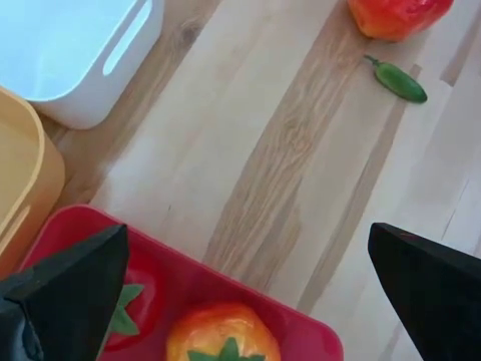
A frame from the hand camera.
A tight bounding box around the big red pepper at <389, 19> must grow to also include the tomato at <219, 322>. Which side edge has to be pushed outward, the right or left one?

left

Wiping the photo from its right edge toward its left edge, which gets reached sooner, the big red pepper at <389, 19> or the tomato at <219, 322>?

the big red pepper

